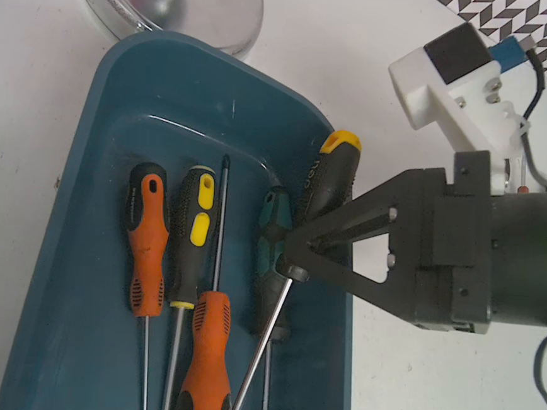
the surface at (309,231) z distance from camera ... 24 cm.
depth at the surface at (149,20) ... 29 cm.
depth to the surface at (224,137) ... 31 cm.
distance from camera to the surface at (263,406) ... 26 cm.
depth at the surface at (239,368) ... 27 cm.
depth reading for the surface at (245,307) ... 28 cm.
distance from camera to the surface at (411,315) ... 19 cm.
